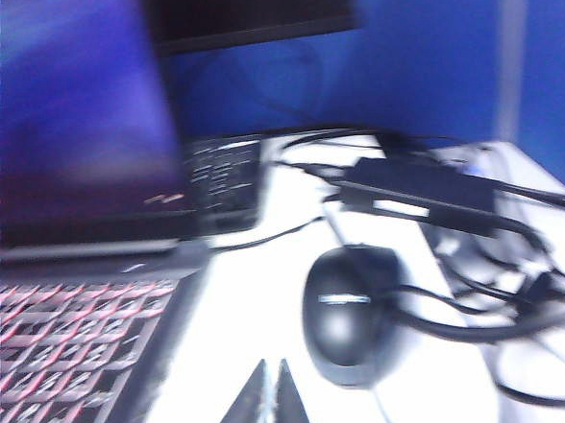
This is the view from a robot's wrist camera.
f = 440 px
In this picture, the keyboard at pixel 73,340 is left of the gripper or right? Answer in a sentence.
To line up with the keyboard at pixel 73,340, the gripper must shift left.
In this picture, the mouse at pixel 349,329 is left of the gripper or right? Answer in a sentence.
To line up with the mouse at pixel 349,329, the gripper must shift right.
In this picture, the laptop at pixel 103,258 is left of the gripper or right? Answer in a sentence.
To line up with the laptop at pixel 103,258, the gripper must shift left.
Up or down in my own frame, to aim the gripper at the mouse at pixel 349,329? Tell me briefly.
You'd move down.
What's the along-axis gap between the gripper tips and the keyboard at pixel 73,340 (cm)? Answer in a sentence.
The gripper's remaining advance to be level with the keyboard at pixel 73,340 is 10.2 cm.
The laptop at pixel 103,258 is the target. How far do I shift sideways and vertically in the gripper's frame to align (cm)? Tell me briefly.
Shift 14.6 cm to the left and 12.4 cm down.
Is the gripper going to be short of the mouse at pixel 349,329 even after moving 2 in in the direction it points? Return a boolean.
true
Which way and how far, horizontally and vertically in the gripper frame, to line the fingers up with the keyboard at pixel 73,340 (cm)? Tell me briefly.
It's 12.7 cm to the left and 11.6 cm down.
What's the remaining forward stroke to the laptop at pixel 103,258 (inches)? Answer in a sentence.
Counting only the direction the gripper points, the laptop at pixel 103,258 is ahead of the jaw tips by 7.1 in.
